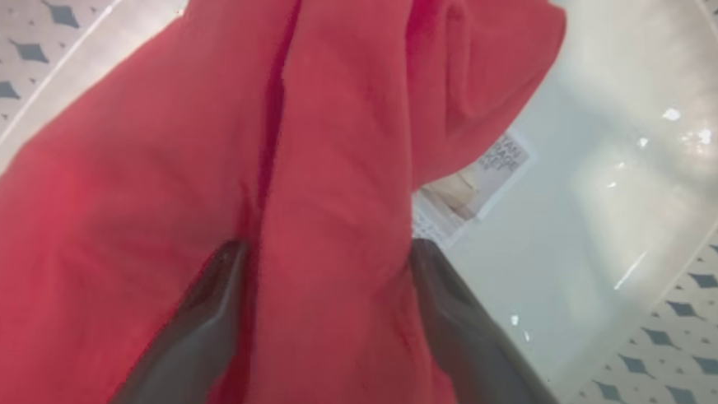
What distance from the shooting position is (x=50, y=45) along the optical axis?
11.8cm

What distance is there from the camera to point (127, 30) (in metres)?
0.129

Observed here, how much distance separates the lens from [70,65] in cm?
12.6

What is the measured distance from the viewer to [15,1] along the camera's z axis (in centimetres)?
10.4
